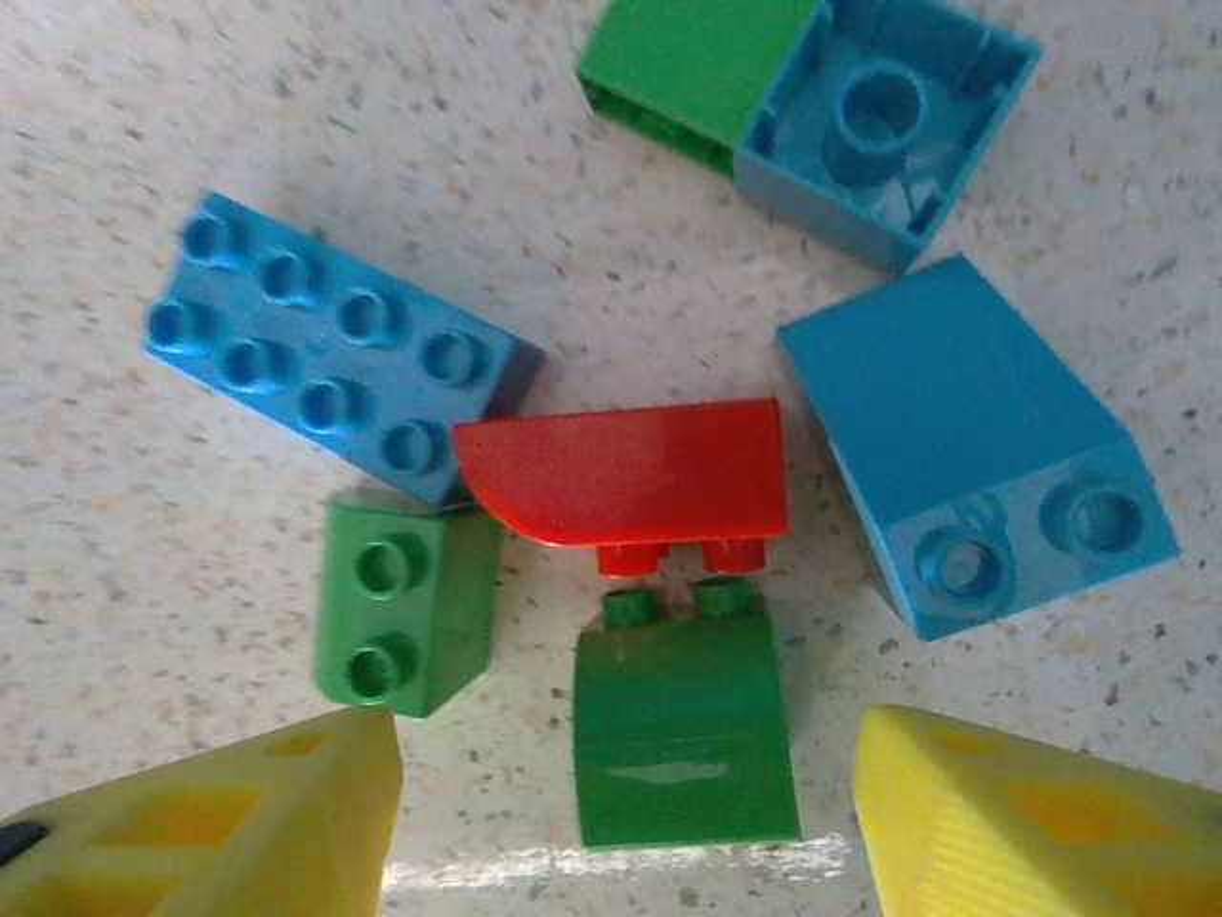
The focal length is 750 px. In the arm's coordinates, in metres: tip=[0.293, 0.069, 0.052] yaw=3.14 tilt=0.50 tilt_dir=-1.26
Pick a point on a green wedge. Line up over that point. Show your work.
Green wedge: pixel (684, 736)
Going straight down, the gripper lands at: (644, 701)
Offset right in the image ≈ 0.006 m
Offset up in the image ≈ -0.005 m
Image right, in the arm's axes = (cos(yaw), sin(yaw)) = (cos(3.14), sin(3.14)) = (-1.000, 0.002)
Image up, in the arm's axes = (-sin(yaw), cos(yaw)) = (-0.002, -1.000)
Move = offset right × image right + offset up × image up = 0.006 × (-1.000, 0.002) + (-0.005) × (-0.002, -1.000) = (-0.006, 0.005) m
Target = tip + move = (0.293, 0.069) + (-0.006, 0.005) = (0.287, 0.074) m
Length of the move = √((-0.006)² + 0.005²) = 0.008 m
Lined up already (within 0.02 m)? 0.008 < 0.02, so yes
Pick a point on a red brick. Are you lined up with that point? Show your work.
Red brick: pixel (631, 474)
Going straight down, the gripper lands at: (644, 701)
Offset right in the image ≈ 0.000 m
Offset up in the image ≈ 0.034 m
Image right, in the arm's axes = (cos(yaw), sin(yaw)) = (cos(3.14), sin(3.14)) = (-1.000, 0.002)
Image up, in the arm's axes = (-sin(yaw), cos(yaw)) = (-0.002, -1.000)
Move = offset right × image right + offset up × image up = 0.000 × (-1.000, 0.002) + 0.034 × (-0.002, -1.000) = (0.000, -0.034) m
Target = tip + move = (0.293, 0.069) + (0.000, -0.034) = (0.293, 0.035) m
Length of the move = √(0.000² + (-0.034)²) = 0.034 m
Lined up (within 0.02 m)? 0.034 ≥ 0.02, so no
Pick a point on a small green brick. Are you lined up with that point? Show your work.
Small green brick: pixel (401, 608)
Going straight down, the gripper lands at: (644, 701)
Offset right in the image ≈ -0.037 m
Offset up in the image ≈ 0.014 m
Image right, in the arm's axes = (cos(yaw), sin(yaw)) = (cos(3.14), sin(3.14)) = (-1.000, 0.002)
Image up, in the arm's axes = (-sin(yaw), cos(yaw)) = (-0.002, -1.000)
Move = offset right × image right + offset up × image up = -0.037 × (-1.000, 0.002) + 0.014 × (-0.002, -1.000) = (0.037, -0.014) m
Target = tip + move = (0.293, 0.069) + (0.037, -0.014) = (0.330, 0.055) m
Length of the move = √(0.037² + (-0.014)²) = 0.040 m
Lined up (within 0.02 m)? 0.040 ≥ 0.02, so no
